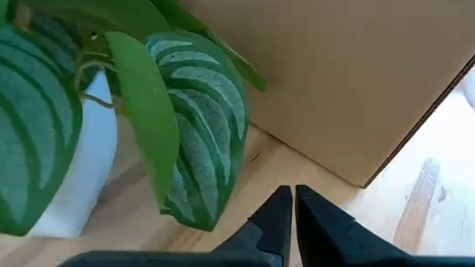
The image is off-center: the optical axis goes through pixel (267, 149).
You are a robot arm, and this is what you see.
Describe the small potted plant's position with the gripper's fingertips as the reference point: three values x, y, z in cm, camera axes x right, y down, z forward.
[-5.7, -5.0, -2.2]

